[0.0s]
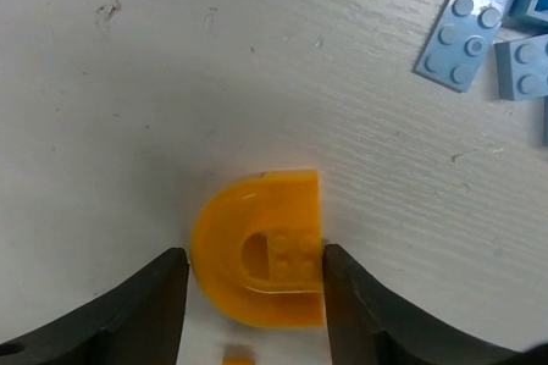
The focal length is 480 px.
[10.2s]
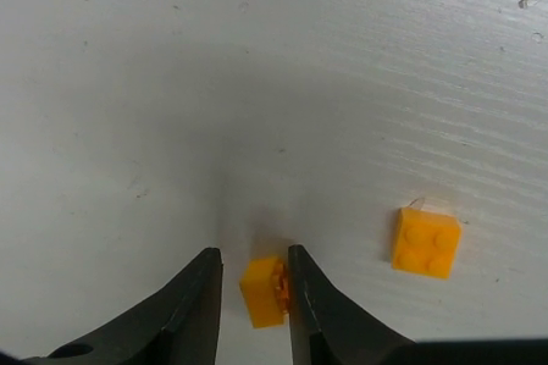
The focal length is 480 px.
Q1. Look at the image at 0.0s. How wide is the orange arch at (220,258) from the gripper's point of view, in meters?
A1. Something like 0.039m.

